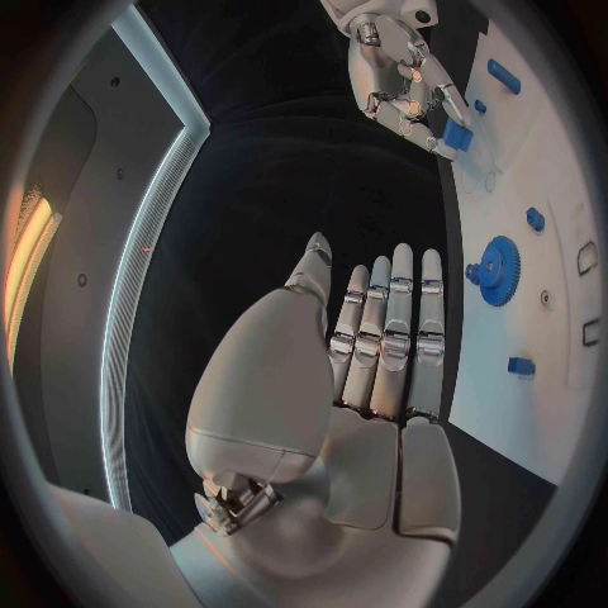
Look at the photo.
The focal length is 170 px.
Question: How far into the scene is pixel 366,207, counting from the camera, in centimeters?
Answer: about 52.8 cm

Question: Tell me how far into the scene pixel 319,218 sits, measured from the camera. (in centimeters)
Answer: about 56.2 cm

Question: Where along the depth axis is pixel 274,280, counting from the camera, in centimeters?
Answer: about 55.9 cm

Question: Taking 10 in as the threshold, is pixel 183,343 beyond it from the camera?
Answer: yes

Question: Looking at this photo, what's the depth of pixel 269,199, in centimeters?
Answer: about 64.4 cm

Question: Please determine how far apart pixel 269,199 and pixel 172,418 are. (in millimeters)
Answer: about 867 mm

